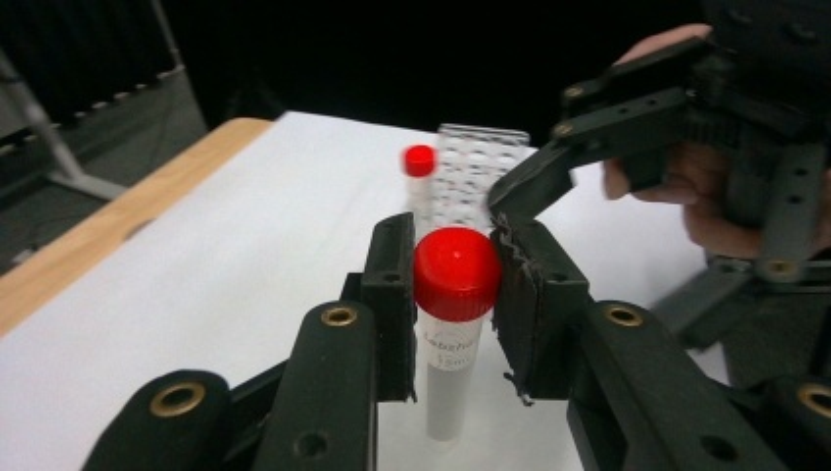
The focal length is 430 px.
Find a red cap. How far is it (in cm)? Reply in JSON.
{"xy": [457, 267], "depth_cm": 8.6}
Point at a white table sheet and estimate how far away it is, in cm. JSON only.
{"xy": [195, 301], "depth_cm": 34.0}
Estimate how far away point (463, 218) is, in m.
0.304
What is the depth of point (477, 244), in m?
0.091
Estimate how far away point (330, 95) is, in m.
1.213
